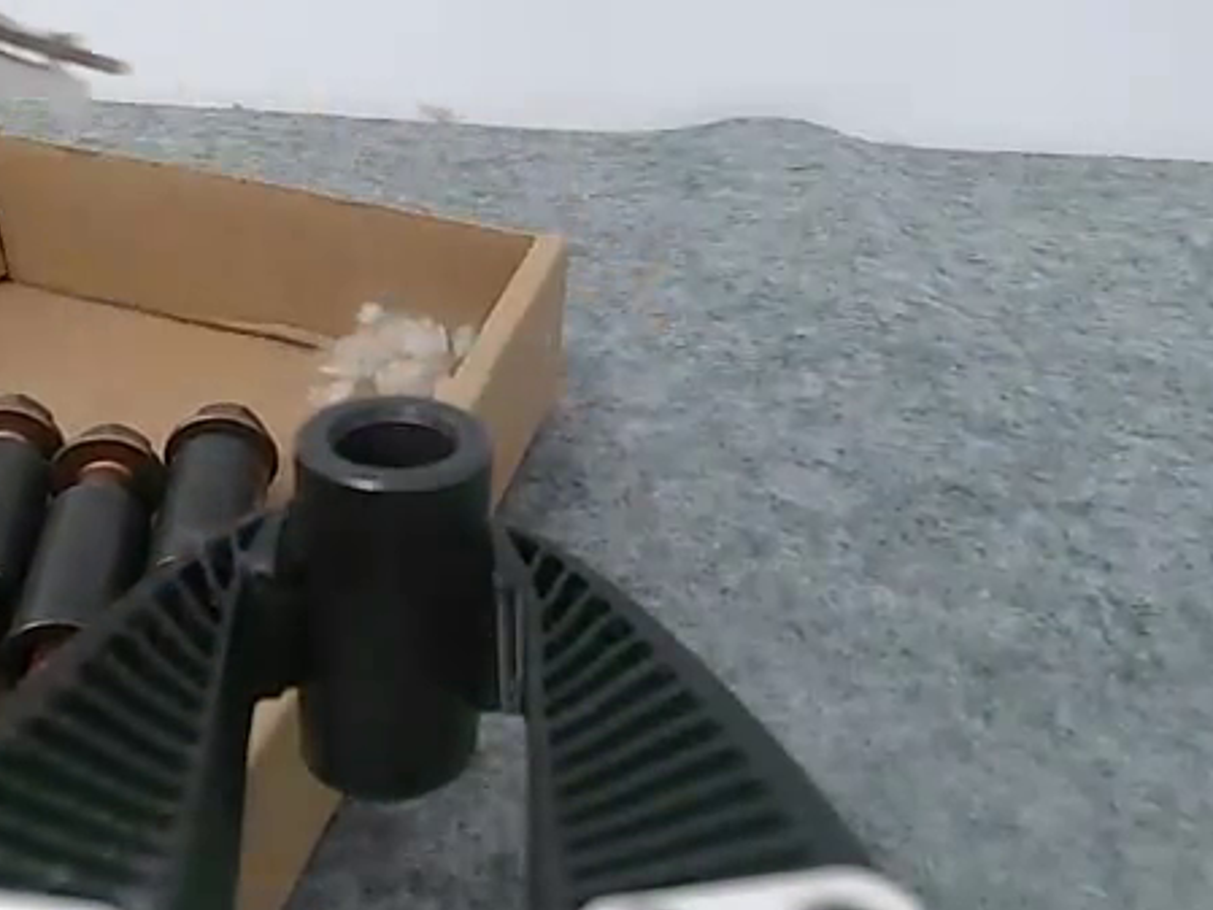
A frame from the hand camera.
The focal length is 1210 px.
> What's the black round sleeve's width?
0.02 metres
> How far does the black round sleeve extend at its longest?
0.04 metres
> distance camera the black round sleeve
0.11 metres
